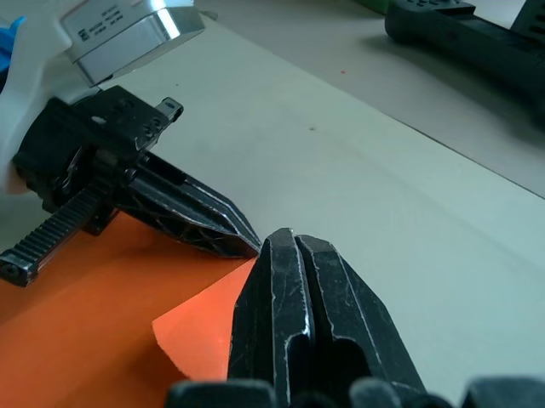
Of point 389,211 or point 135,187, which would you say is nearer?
point 135,187

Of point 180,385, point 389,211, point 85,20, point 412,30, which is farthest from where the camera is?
point 412,30

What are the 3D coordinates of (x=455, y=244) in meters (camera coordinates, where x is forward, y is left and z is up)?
(0.174, -0.096, -0.022)

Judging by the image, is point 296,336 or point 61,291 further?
point 61,291

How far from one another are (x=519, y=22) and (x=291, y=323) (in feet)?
1.105

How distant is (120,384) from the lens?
0.427 ft

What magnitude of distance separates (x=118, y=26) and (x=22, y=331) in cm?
13.3

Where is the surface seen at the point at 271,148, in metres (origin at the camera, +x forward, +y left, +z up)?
(0.220, 0.001, 0.035)

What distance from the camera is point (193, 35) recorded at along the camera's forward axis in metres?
0.124

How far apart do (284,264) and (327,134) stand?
17.1cm

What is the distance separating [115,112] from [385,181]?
15.1cm

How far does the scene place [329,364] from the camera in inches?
2.37

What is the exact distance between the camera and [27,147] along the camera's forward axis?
13.3 centimetres

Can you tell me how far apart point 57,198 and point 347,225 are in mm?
139

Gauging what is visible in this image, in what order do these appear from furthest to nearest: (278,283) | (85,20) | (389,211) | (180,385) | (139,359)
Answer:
(389,211) > (139,359) > (85,20) > (278,283) > (180,385)

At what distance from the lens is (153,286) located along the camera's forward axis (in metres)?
0.157

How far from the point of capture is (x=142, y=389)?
128mm

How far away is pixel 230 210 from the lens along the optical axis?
0.158 m

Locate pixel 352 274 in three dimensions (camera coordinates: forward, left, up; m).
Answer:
(0.074, -0.018, -0.016)

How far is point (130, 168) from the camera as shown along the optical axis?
14.3 cm

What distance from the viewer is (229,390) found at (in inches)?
1.88

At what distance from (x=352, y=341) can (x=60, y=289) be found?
0.491 feet

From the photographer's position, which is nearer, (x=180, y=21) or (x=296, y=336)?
(x=296, y=336)
